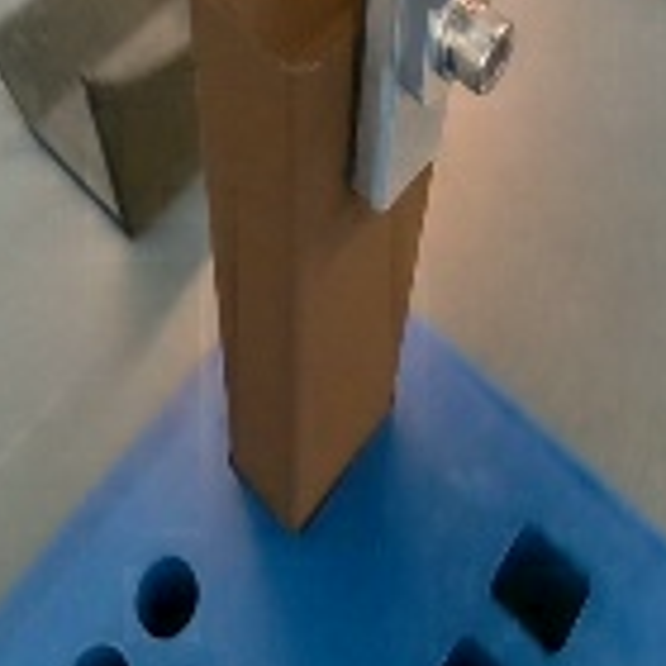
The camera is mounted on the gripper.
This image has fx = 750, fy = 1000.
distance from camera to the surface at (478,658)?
22.3 cm

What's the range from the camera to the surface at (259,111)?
13.0 cm

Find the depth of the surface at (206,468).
24.1 cm

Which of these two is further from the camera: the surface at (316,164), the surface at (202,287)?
The surface at (202,287)

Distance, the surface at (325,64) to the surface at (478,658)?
15.1 cm

